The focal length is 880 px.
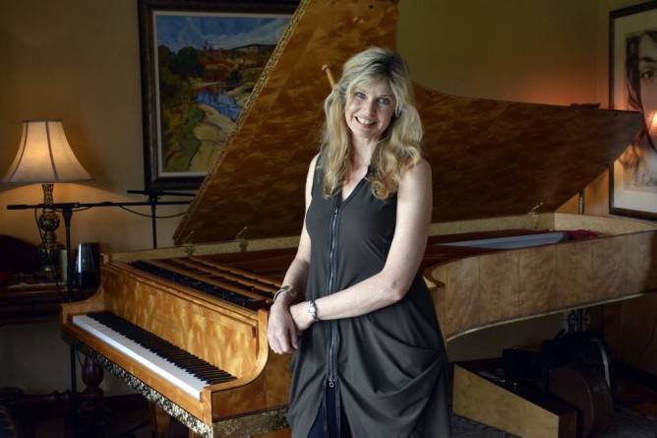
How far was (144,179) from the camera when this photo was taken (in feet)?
15.0

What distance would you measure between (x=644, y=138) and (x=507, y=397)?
174 cm

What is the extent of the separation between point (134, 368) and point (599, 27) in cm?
392

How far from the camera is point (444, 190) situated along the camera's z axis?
4.14 metres

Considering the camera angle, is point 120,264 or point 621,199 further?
point 621,199

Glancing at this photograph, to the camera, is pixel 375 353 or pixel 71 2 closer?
pixel 375 353

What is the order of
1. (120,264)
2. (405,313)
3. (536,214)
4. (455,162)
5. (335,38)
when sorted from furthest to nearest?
(536,214) → (455,162) → (120,264) → (335,38) → (405,313)

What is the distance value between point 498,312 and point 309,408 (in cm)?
159

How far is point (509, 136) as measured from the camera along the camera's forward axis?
151 inches

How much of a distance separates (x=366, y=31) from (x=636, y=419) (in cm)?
285

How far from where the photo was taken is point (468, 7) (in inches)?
202

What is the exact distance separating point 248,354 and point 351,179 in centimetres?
64

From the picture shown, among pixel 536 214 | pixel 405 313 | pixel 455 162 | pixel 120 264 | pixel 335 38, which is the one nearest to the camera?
pixel 405 313

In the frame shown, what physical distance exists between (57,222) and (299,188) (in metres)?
1.42

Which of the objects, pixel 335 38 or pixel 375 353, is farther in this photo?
pixel 335 38

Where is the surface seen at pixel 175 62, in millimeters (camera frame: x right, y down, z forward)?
(-790, -808, 4535)

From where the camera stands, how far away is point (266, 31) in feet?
15.3

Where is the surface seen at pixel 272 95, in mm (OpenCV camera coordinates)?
(-181, -399, 2852)

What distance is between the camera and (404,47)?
502cm

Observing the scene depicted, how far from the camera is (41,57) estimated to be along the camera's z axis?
435 centimetres

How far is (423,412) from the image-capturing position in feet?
6.50

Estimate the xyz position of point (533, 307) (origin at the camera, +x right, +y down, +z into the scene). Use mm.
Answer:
(841, 363, 3598)

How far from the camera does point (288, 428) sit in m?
2.33
